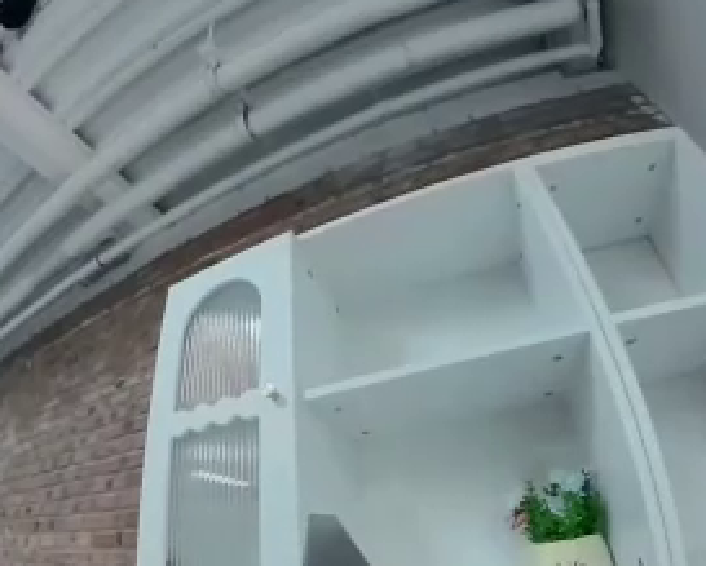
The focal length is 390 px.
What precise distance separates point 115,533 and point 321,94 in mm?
1432

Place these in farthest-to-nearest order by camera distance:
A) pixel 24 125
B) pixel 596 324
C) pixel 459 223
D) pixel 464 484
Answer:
pixel 24 125, pixel 459 223, pixel 464 484, pixel 596 324

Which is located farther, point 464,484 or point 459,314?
point 459,314

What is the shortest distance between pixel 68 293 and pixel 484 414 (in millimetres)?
1936

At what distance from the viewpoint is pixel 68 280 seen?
154.6 centimetres

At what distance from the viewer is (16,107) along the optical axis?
48.42 inches

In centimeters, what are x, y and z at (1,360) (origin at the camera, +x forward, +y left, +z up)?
(196.0, 226.3, -33.6)

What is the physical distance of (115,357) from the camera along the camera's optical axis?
133.7 cm

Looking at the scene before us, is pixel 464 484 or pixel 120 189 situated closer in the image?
pixel 464 484

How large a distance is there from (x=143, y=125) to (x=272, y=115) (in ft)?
1.313

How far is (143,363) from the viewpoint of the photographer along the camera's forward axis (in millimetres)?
1237

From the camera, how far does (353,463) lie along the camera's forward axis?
0.612m

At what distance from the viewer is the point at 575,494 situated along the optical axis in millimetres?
441

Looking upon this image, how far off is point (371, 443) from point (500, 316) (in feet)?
1.167

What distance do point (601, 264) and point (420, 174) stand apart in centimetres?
61.5

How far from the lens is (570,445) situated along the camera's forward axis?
56.5cm

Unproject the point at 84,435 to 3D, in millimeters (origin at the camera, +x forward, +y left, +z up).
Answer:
(1169, 997, -503)

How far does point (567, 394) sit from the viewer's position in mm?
586

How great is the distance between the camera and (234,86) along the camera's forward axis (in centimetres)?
110.3

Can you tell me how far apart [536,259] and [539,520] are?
42.3 cm

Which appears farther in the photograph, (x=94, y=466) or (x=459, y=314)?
(x=94, y=466)

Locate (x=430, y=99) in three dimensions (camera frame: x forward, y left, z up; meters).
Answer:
(1.221, -0.235, 0.567)

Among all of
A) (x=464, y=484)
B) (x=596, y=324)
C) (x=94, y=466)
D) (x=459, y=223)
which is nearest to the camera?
(x=596, y=324)
